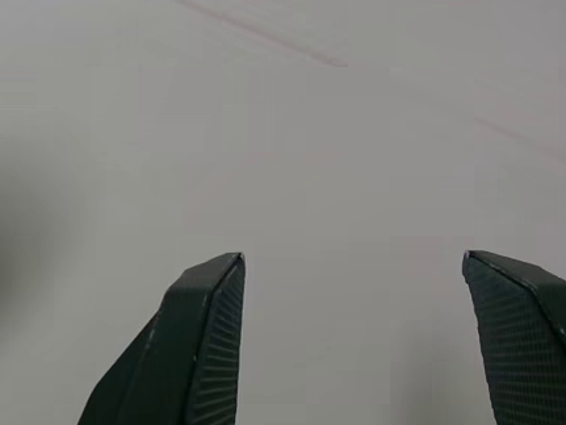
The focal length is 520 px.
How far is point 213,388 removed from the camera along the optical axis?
69mm

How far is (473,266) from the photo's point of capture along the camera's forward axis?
9.6 cm

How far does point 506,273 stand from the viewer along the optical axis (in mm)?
82

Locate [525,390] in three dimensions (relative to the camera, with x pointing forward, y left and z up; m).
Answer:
(0.073, -0.035, -0.026)

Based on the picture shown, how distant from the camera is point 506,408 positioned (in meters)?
0.081

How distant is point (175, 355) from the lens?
6.6cm

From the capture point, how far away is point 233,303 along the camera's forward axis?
85 mm

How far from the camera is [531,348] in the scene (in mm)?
71

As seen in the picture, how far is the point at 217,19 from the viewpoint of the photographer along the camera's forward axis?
329mm

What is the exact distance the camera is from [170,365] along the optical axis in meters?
0.065
